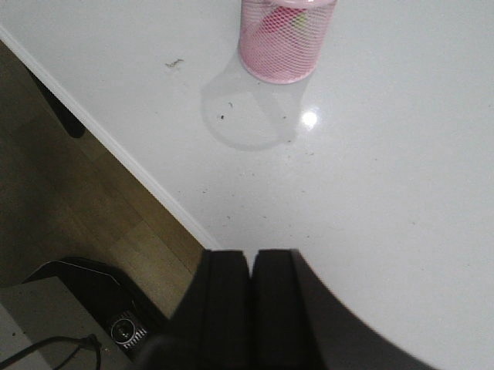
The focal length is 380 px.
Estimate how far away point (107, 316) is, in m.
0.94
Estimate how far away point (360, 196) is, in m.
0.33
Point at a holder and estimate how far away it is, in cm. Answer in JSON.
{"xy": [285, 39], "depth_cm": 31.2}
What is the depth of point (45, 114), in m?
1.23
